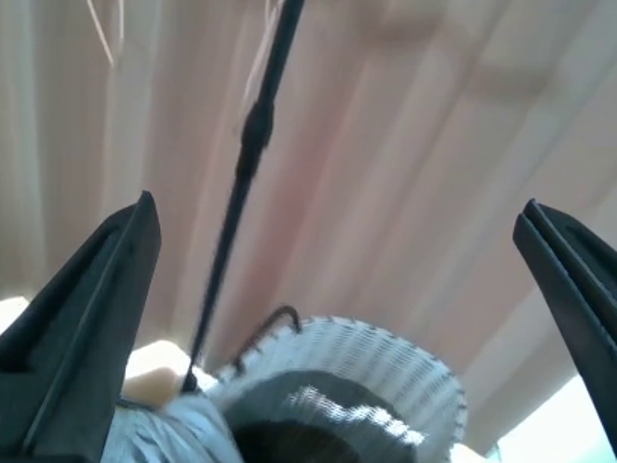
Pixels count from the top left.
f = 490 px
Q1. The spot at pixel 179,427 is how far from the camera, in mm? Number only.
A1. 591

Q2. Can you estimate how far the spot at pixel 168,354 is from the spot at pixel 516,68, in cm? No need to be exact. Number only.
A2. 91

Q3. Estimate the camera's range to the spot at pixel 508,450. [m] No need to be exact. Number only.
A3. 1.13

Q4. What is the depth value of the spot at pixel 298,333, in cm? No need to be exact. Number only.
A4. 80

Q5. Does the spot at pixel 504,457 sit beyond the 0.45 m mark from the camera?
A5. yep

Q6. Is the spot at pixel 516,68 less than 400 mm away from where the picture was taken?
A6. nope

